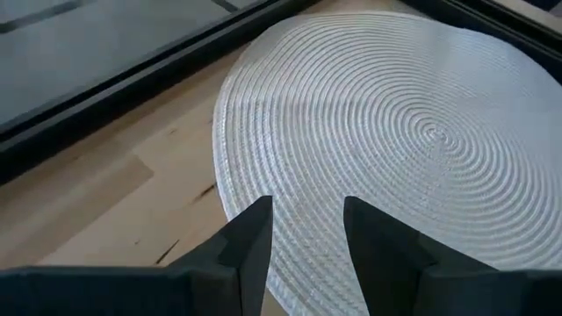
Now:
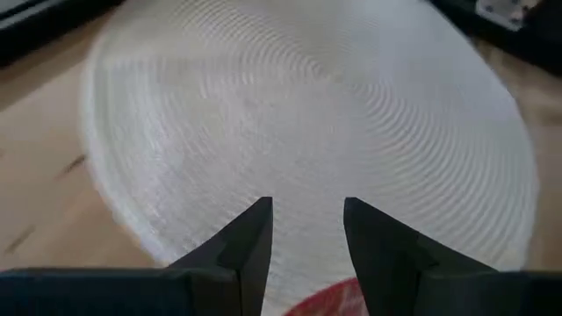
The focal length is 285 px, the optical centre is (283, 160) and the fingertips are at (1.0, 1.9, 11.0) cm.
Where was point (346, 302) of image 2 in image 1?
out of view
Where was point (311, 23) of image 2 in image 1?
[416, 76]
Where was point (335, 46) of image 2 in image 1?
[439, 102]
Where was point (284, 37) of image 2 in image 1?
[391, 89]
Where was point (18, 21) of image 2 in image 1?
[166, 65]
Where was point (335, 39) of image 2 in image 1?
[439, 95]
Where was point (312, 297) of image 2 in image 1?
out of view
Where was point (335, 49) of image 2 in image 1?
[438, 104]
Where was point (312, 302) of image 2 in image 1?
out of view
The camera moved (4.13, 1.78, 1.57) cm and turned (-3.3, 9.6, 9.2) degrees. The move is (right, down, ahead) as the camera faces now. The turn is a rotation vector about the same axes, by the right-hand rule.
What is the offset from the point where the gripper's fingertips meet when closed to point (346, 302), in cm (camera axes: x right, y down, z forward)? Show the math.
In image 1: out of view, so can't triangulate
Estimated depth ≈ 13.8 cm
Right of the camera = (x − centre x) × depth ÷ focal length = (346 − 283) × 13.8 ÷ 285 = 3.1 cm
Down from the camera = (y − centre y) × depth ÷ focal length = (302 − 160) × 13.8 ÷ 285 = 6.9 cm
From the fingertips = (right, down, depth) − fingertips = (3.1, 6.9, 13.8) − (1.0, 1.9, 11.0) = (2.1, 5.0, 2.8) cm
If I closed now, would that point be between the fingertips? no
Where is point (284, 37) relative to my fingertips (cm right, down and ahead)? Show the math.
In image 1: (391, 89)
Lens distortion: small
Without the rotation = (391, 89) rotated by (3.3, -9.6, -9.2) degrees = (327, 63)
Shift in x = 327 − 284 = 43 px
Pixels from centre = 327 − 283 = 44 px
Depth = (focal length × move right − pixels from centre × move ahead) ÷ shift = (285 × 4.13 − 44 × 1.57) ÷ 43 = (1177.05 − 69.08) ÷ 43 = 1107.97 ÷ 43 = 25.8 cm
Right of the camera = (x − centre x) × depth ÷ focal length = (284 − 283) × 25.8 ÷ 285 = 0.1 cm
Down from the camera = (y − centre y) × depth ÷ focal length = (37 − 160) × 25.8 ÷ 285 = -11.1 cm
From the fingertips = (right, down, depth) − fingertips = (0.1, -11.1, 25.8) − (1.0, 1.9, 11.0) = (-0.9, -13.0, 14.8) cm
If I closed now, would that point be between the fingertips? no
